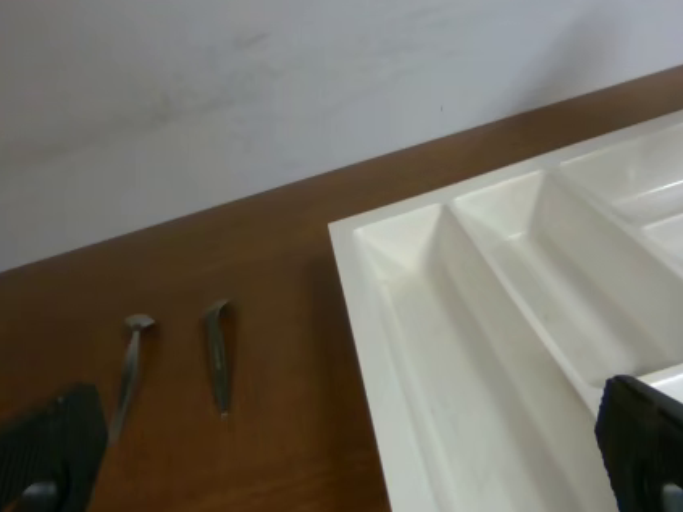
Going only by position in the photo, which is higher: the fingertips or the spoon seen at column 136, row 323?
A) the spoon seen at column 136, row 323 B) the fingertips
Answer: A)
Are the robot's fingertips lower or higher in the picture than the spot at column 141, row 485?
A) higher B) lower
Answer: A)
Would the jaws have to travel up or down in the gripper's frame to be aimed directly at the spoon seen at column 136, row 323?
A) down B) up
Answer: A)
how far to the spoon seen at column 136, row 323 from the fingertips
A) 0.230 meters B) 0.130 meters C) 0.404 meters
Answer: C)
